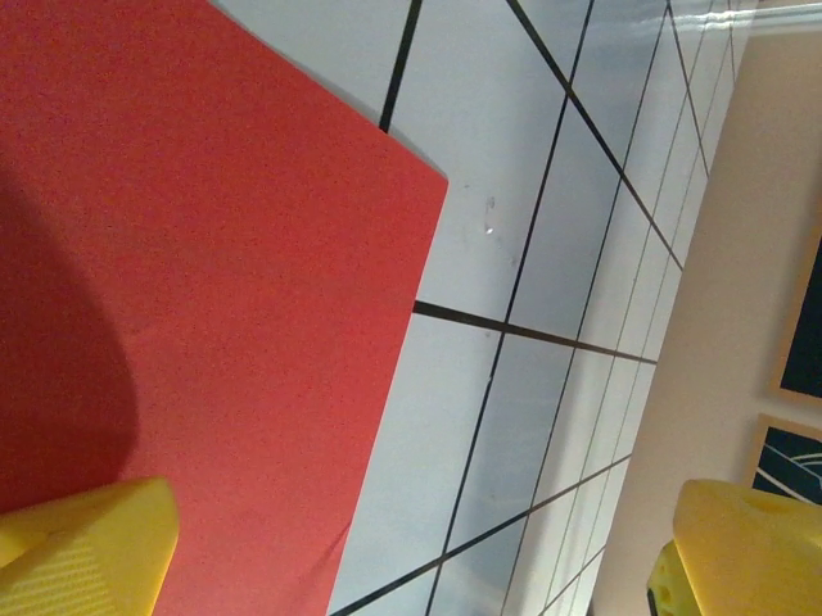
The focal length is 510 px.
Q1. Measure the sideways offset of the red paper at pixel column 215, row 236 from the jaws.
A1. left: 3.8 cm

Q2. The red paper at pixel column 215, row 236: how far in front of the fingers, along the direction the hand points?
A2. 2.3 cm

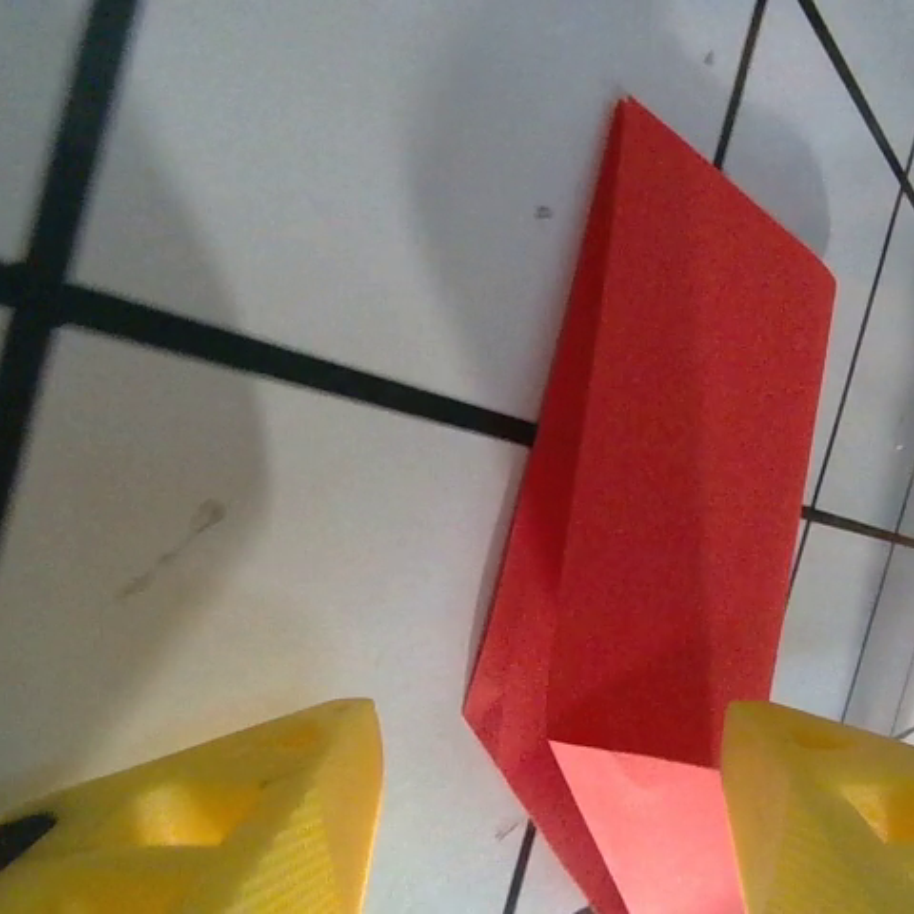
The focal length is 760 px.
Q3. Measure the sideways offset of the red paper at pixel column 640, row 598 from the jaws.
A3. right: 1.7 cm

Q4. The red paper at pixel column 640, row 598: how far in front of the fingers, along the direction the hand points?
A4. 4.0 cm

